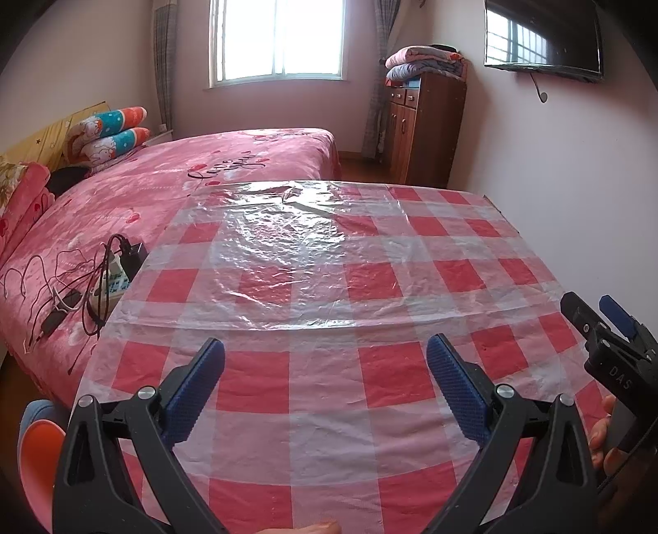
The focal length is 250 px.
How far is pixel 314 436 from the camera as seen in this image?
14.7cm

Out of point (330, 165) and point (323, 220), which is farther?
point (330, 165)

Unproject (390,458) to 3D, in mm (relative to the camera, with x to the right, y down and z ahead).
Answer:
(45, 131, 133)

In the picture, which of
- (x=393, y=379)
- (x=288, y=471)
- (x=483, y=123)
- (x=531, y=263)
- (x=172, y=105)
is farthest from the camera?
(x=172, y=105)

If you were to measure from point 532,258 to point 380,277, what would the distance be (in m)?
0.283

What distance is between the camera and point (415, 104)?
1.249 m

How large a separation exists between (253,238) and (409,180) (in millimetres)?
1484

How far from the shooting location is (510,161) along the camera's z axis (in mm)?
829

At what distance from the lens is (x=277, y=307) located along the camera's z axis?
0.239 meters

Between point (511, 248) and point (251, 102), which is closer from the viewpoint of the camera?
point (511, 248)

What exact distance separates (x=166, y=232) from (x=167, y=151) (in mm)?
1332

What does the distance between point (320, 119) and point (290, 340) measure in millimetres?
2581

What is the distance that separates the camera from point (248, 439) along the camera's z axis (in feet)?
0.465

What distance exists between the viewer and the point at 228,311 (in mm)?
232

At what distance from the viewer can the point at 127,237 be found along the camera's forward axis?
0.513 m

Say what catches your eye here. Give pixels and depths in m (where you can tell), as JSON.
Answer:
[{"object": "bed", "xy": [164, 193], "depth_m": 0.690}, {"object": "crinkled clear sheet", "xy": [288, 255]}, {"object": "cabinet", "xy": [423, 127], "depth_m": 1.296}, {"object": "checked cloth", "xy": [394, 370], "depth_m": 0.188}]

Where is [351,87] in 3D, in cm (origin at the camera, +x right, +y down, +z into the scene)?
(25.8, -178.8, 201.6)

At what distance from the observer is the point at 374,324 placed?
0.224m
